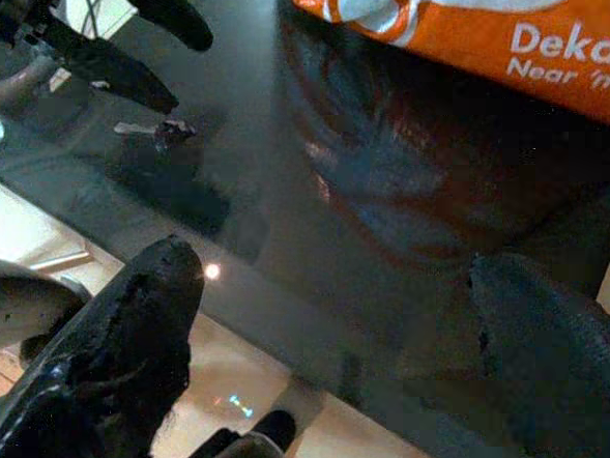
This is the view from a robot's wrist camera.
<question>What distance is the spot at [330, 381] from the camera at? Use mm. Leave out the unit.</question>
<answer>213</answer>
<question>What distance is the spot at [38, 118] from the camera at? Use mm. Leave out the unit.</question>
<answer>273</answer>
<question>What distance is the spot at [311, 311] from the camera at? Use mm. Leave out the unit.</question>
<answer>226</answer>
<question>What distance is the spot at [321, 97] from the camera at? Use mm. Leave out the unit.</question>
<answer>280</answer>
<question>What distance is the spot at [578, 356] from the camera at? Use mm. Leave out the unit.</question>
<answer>66</answer>
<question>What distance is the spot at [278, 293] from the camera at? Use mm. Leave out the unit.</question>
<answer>229</answer>
